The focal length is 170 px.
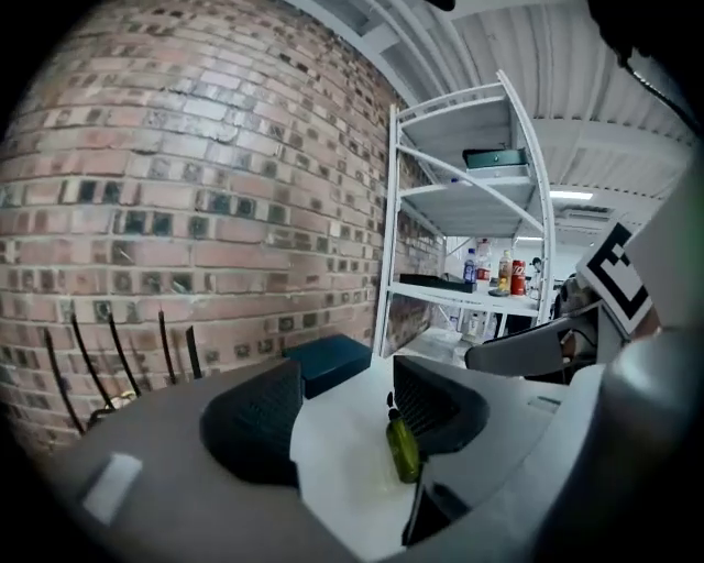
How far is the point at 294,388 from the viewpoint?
0.080m

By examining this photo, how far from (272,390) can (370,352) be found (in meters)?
0.476

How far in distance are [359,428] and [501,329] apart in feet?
4.425

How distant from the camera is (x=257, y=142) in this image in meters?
0.324

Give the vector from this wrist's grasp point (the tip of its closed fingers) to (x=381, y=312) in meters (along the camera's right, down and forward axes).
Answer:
(0.120, 0.101, 0.600)

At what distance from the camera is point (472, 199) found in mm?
591

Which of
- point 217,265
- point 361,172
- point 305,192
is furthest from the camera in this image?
point 361,172

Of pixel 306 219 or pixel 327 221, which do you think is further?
pixel 327 221

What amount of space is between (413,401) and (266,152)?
1.779ft

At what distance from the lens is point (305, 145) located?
42.0cm

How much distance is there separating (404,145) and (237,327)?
1.176 metres

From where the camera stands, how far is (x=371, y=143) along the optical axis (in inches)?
24.76

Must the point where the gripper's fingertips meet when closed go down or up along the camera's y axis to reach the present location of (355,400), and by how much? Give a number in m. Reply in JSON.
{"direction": "down", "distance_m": 0.253}

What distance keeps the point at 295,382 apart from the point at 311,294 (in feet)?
1.418

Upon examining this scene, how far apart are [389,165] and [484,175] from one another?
0.407m

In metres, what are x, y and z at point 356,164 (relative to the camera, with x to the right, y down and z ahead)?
(0.020, -0.448, 0.584)

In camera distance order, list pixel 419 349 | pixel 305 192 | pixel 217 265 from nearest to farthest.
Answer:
pixel 217 265
pixel 305 192
pixel 419 349

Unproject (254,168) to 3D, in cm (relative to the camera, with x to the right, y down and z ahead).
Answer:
(-24.1, -27.1, 33.5)

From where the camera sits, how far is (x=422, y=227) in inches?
43.16

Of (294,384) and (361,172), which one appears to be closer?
(294,384)

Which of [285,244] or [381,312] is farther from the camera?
[381,312]

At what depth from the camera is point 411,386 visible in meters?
0.073

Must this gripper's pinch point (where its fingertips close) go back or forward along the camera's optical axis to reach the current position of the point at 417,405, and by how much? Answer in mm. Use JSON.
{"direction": "back", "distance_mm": 42}

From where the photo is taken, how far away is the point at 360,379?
1.450 ft

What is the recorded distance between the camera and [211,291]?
1.000 ft

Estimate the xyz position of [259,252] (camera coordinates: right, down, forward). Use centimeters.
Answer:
(-22.9, -6.2, 37.7)

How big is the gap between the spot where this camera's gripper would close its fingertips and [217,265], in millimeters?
374
